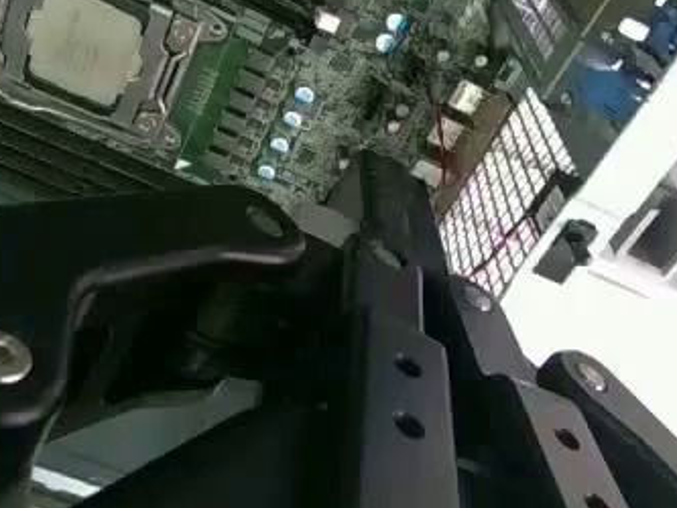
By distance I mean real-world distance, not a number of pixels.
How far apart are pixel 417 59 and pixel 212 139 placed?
9.8 centimetres

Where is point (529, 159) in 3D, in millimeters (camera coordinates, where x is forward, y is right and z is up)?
(276, 65, 32)

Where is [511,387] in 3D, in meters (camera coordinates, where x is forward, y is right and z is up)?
(0.101, 0.022, -0.017)

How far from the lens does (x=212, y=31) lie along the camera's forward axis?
0.334 m

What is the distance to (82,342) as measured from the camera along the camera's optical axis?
0.091m

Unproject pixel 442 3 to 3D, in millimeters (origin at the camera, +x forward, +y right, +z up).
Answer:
(327, 42, 102)

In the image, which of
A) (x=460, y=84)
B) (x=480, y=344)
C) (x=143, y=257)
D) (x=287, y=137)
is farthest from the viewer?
(x=287, y=137)

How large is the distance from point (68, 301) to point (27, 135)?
0.308m

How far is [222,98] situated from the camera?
35.1 centimetres

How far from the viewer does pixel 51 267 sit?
0.277 ft

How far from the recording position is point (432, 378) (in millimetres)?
95

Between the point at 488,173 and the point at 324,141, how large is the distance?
8.5 cm

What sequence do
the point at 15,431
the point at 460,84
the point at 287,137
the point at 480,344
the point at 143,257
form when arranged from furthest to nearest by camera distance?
the point at 287,137
the point at 460,84
the point at 480,344
the point at 143,257
the point at 15,431

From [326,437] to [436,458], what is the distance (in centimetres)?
1.3

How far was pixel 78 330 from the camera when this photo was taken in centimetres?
8.8

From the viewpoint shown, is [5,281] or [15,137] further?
[15,137]

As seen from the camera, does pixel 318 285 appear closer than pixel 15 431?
No

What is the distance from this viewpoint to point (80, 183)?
1.228 ft

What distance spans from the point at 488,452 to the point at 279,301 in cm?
3.4

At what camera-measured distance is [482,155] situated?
1.055 ft

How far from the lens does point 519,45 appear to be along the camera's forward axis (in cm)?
28.1
